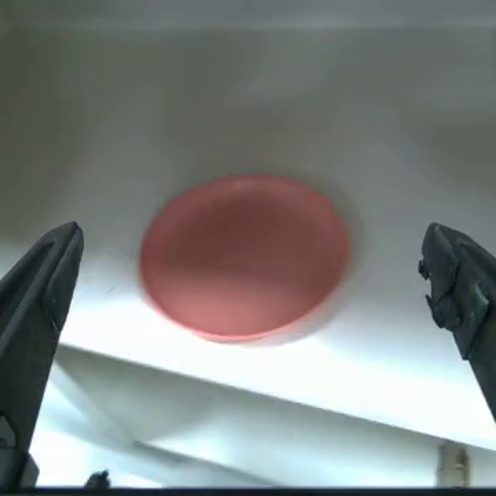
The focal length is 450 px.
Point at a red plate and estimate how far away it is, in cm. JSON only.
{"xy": [245, 255], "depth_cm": 36.0}
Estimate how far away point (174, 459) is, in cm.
66.5
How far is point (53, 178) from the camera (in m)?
0.469
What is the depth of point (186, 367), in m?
0.318
